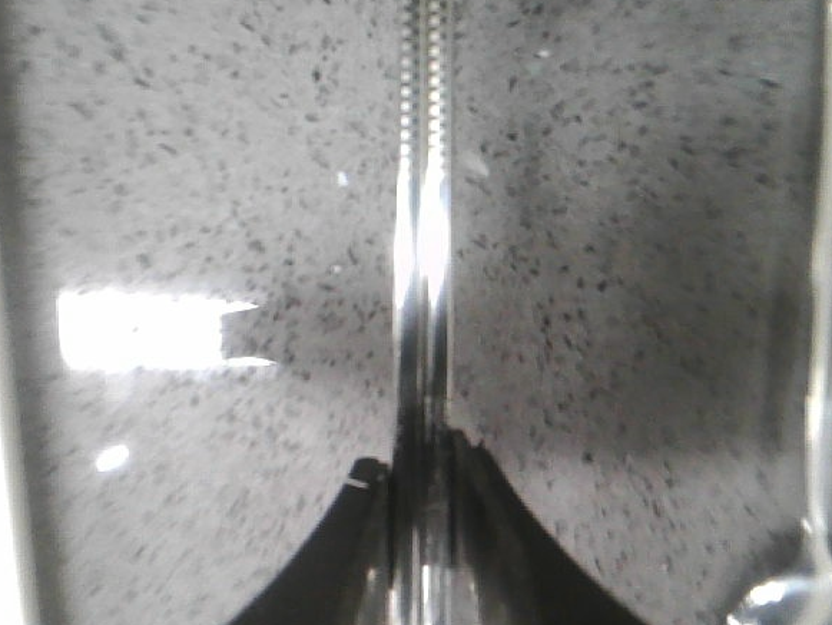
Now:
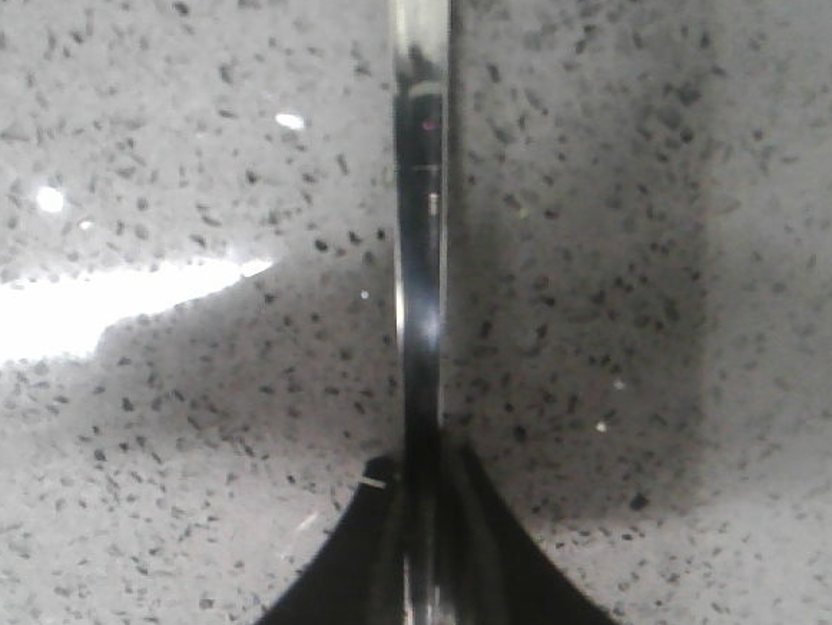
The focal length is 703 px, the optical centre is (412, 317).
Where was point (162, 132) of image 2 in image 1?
[676, 78]
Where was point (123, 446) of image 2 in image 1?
[571, 315]
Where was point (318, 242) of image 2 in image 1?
[762, 175]
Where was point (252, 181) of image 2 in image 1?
[728, 122]
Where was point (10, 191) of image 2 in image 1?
[556, 107]
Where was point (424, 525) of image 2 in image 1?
on the gripper
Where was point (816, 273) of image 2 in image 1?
out of view
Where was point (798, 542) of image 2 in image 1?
out of view
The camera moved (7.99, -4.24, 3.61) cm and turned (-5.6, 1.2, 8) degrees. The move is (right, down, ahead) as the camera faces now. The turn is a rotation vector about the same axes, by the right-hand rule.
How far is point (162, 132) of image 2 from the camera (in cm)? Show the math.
Match in image 1: (676, 78)
Lens distortion: small
With the camera's turn undone = (676, 78) rotated by (5.6, -1.2, -8) degrees = (628, -35)
Parallax in x = 628 - 162 = 466 px
Pixels from centre = 628 - 412 = 216 px
Depth = (focal length × move right - pixels from centre × move ahead) / parallax = (703 × 7.99 - 216 × 3.61) / 466 = (5616.97 - 779.76) / 466 = 4837.21 / 466 = 10.4 cm
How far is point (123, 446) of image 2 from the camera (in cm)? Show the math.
Match in image 1: (571, 315)
Lens distortion: small
With the camera's turn undone = (571, 315) rotated by (5.6, -1.2, -8) degrees = (550, 225)
Parallax in x = 550 - 123 = 427 px
Pixels from centre = 550 - 412 = 138 px
Depth = (focal length × move right - pixels from centre × move ahead) / parallax = (703 × 7.99 - 138 × 3.61) / 427 = (5616.97 - 498.18) / 427 = 5118.79 / 427 = 12.0 cm
